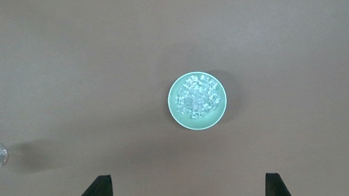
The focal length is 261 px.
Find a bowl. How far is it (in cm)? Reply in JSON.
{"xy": [174, 112], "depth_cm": 62.5}
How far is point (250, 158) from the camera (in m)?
0.66
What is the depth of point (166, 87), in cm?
65.1
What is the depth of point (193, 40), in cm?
64.1
